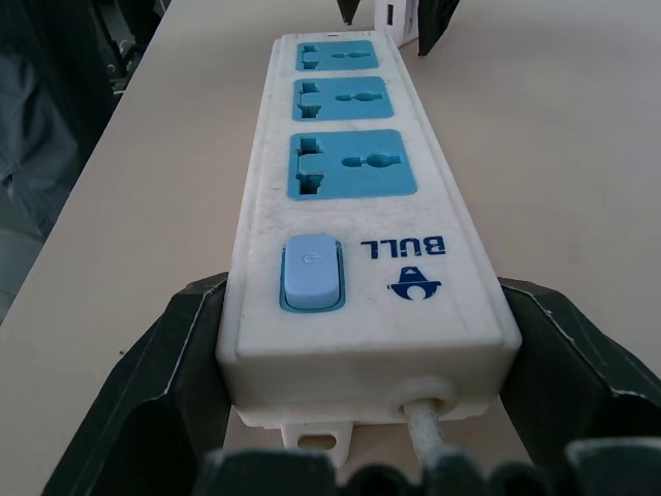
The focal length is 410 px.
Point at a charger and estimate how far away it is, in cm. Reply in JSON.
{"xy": [395, 16], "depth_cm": 25.6}
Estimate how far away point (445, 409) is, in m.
0.079
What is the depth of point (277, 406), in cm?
7.8
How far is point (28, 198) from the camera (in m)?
0.805
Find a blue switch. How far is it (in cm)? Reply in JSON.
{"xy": [311, 271], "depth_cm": 7.8}
